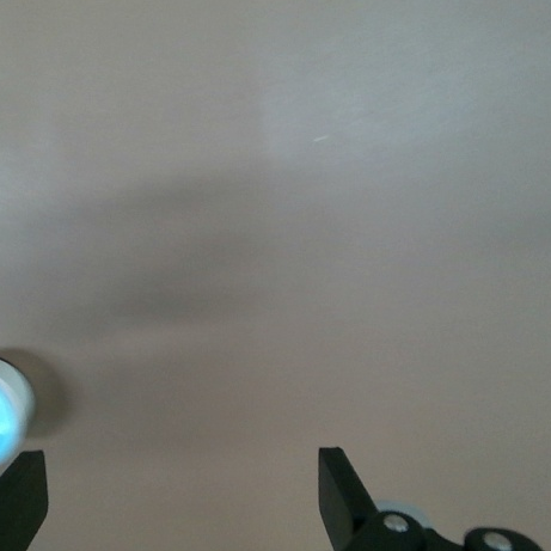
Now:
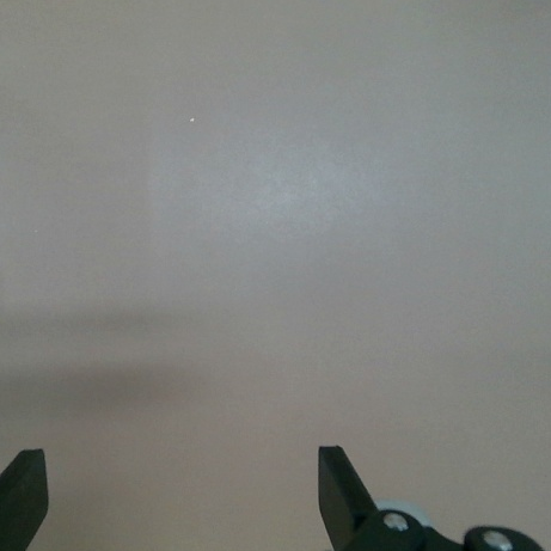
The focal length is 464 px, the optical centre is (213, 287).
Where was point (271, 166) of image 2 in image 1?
[436, 185]
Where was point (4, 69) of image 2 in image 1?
[84, 123]
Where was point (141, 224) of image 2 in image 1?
[274, 280]
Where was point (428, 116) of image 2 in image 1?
out of view
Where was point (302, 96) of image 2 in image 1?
[476, 80]
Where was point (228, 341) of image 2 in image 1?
[394, 399]
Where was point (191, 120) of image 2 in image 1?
[322, 142]
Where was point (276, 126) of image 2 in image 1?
[440, 129]
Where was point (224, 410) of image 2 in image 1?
[394, 471]
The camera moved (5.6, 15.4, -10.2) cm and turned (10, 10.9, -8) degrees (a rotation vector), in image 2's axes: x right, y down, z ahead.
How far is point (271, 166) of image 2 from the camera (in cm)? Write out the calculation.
Match in image 1: (436, 185)
Lens distortion: small
With the camera's turn undone = (436, 185) rotated by (-10, -10.9, 8) degrees = (338, 295)
Parallax in y = 295 - 166 = 129 px
Pixels from centre = 295 - 287 = 8 px
Depth = (focal length * move down - pixels from centre * move ahead) / parallax = (464 * 15.4 - 8 * (-10.2)) / 129 = (7145.6 - (-81.6)) / 129 = 7227.2 / 129 = 56.0 cm
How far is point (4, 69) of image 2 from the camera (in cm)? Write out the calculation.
Match in image 1: (84, 123)
Lens distortion: small
With the camera's turn undone = (84, 123) rotated by (-10, -10.9, 8) degrees = (12, 179)
Parallax in y = 179 - 69 = 110 px
Pixels from centre = 179 - 287 = -108 px
Depth = (focal length * move down - pixels from centre * move ahead) / parallax = (464 * 15.4 - (-108) * (-10.2)) / 110 = (7145.6 - 1101.6) / 110 = 6044 / 110 = 54.9 cm
